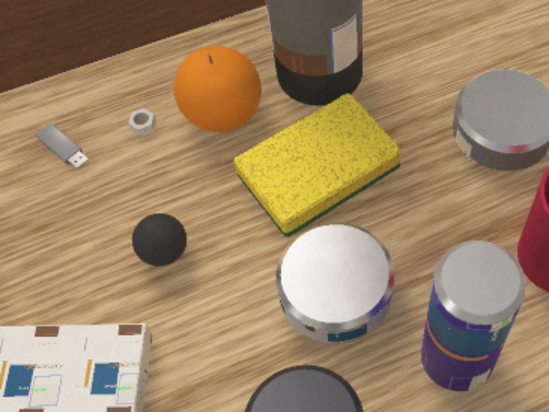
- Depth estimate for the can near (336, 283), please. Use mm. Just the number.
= 556
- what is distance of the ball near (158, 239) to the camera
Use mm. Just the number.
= 586
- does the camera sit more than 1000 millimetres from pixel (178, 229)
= no
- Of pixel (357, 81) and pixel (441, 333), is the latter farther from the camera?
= no
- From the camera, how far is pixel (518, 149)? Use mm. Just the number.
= 600
